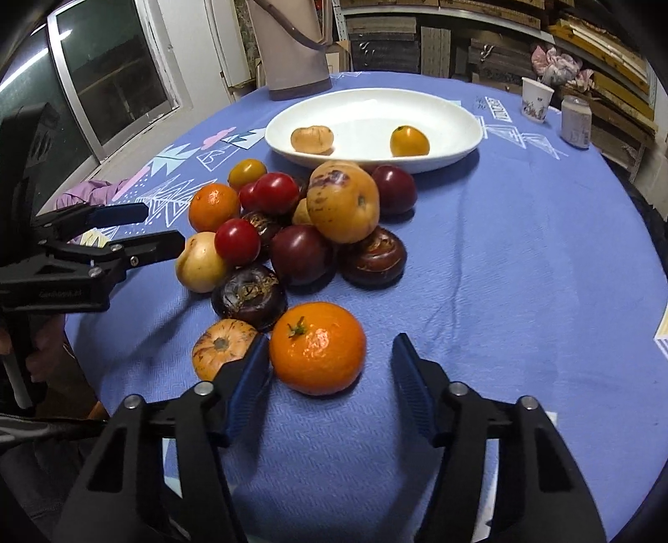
Q: Please report the distance between the lens and the spot at pixel (315, 69). I need it in cm.
A: 44
Q: Straight-line distance, the spot at pixel (330, 390) to the spot at pixel (228, 222)? I need it in cm.
A: 12
Q: Is the spot at pixel (219, 106) set back farther from the camera than the spot at pixel (535, 257)? True or false?
A: True.
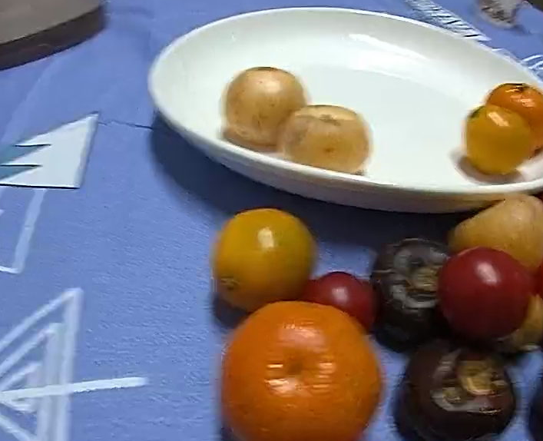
Q: Please report the distance between the lens and the spot at pixel (385, 51). I need it in cm.
A: 36
Q: Straight-line distance, the spot at pixel (360, 130) to the spot at pixel (285, 263)? I need it in cm.
A: 9
Q: Is the spot at pixel (285, 263) set back farther from the camera than the spot at pixel (81, 266)? True or false?
A: False.
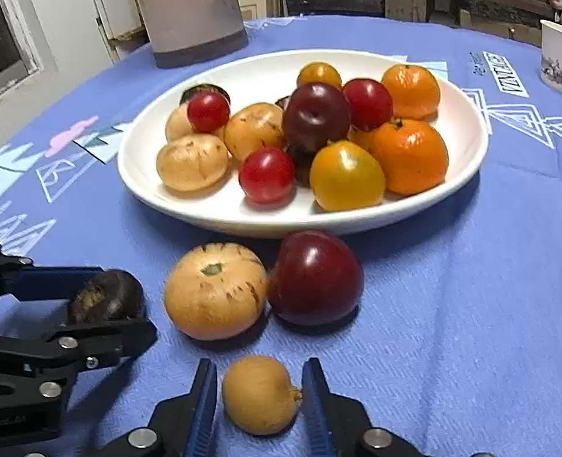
Q: Please report the distance between the lens and the spot at pixel (431, 145). I need it in cm.
A: 18
Q: Straight-line distance, the spot at pixel (382, 191) to the spot at pixel (373, 252)? I need it in cm.
A: 3
Q: Is the spot at pixel (382, 191) set back farther from the camera than the spot at pixel (518, 69)? True or false?
A: False.
